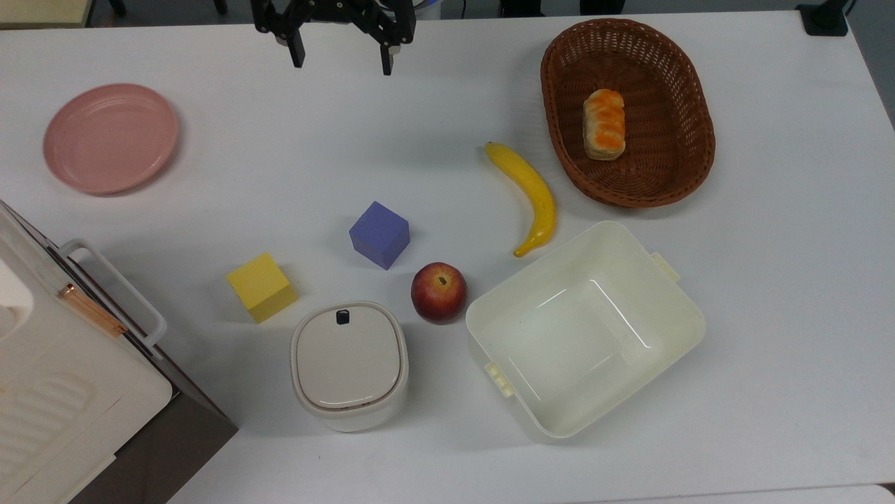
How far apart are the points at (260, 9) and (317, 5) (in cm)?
5.6
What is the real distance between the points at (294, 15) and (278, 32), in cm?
3.5
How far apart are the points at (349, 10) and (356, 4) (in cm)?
0.9
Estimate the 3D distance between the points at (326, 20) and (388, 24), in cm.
5.8
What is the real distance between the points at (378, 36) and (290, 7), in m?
0.09
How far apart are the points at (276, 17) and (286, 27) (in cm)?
1.8
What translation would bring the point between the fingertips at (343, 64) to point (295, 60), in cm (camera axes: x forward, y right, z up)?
-1.2, -4.6, 0.0
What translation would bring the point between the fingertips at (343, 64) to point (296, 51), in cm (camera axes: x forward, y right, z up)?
-2.0, -4.4, 0.6
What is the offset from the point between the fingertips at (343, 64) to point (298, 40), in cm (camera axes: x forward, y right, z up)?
-1.4, -4.2, 1.9
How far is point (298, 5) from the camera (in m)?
0.56
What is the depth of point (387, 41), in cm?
58.7
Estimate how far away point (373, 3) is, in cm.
58.0
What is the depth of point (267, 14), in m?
0.58
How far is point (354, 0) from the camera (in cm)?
55.2
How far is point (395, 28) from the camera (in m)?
0.59
